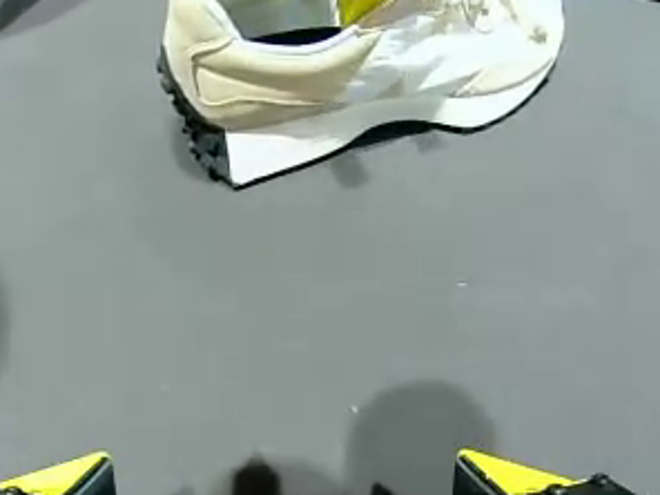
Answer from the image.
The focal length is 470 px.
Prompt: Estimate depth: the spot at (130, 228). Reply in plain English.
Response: It's about 270 millimeters away.

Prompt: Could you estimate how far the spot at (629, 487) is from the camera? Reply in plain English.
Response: The spot at (629, 487) sits about 194 millimeters away.

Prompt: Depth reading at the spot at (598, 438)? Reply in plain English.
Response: It's 208 millimeters away.

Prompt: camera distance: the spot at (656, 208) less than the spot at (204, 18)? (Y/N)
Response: N

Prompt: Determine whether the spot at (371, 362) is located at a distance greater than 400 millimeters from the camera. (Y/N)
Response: N

